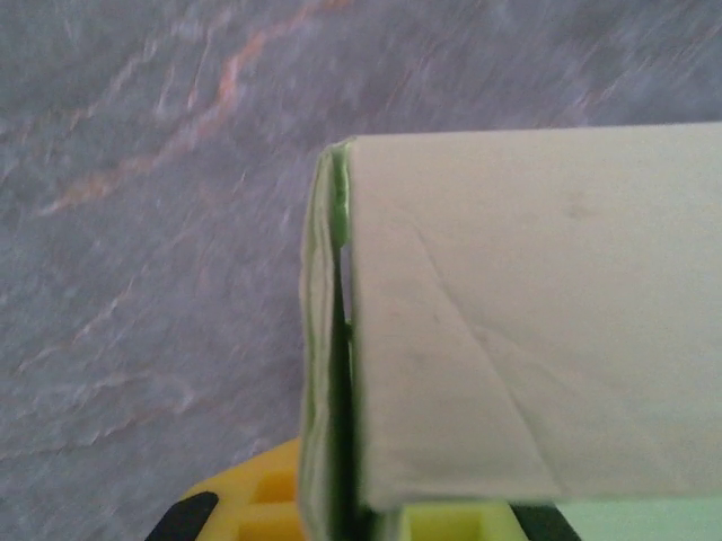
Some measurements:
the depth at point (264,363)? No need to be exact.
198 millimeters.
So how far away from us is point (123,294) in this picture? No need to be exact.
193 millimeters.
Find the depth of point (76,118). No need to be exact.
189 millimeters.
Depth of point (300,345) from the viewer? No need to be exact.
199 millimeters.
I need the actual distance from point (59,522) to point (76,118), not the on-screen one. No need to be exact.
177 millimeters.
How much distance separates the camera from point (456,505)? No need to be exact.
59 millimeters.
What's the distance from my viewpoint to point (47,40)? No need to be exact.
187 millimeters.
